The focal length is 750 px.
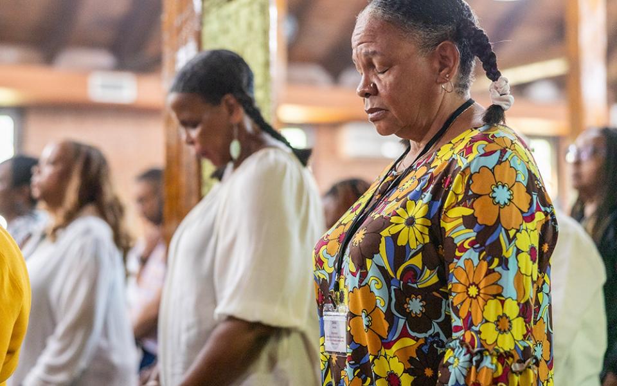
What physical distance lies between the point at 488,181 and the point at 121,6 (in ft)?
22.3

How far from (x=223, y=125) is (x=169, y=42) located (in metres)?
0.98

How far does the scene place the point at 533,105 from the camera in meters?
9.96

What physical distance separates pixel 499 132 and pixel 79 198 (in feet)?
6.48

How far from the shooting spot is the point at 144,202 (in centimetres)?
445

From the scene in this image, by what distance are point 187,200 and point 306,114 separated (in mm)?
6316

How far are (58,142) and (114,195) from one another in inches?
11.2

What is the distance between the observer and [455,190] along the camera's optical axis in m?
1.04

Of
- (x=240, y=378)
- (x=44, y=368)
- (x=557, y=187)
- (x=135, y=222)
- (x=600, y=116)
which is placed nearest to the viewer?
(x=240, y=378)

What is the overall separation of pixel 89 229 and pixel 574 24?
3513mm

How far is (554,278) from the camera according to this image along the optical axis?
2.02 metres

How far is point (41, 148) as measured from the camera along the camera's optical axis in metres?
8.11

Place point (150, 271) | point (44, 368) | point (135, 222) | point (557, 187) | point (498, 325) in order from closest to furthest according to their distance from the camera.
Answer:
point (498, 325)
point (44, 368)
point (150, 271)
point (135, 222)
point (557, 187)

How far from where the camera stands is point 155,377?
7.05ft

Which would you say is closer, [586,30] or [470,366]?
[470,366]

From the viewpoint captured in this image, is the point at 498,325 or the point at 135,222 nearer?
the point at 498,325

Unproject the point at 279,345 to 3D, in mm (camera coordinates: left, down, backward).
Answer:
(68, 352, -1740)

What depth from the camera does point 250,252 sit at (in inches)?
66.6

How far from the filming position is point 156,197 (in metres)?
4.45

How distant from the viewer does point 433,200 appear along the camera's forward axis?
107 centimetres

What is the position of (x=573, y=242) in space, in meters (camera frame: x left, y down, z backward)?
(-0.72, 0.14, -2.04)

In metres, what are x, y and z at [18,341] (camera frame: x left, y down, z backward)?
(0.52, 0.27, -1.35)

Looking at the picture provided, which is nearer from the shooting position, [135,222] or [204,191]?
[204,191]
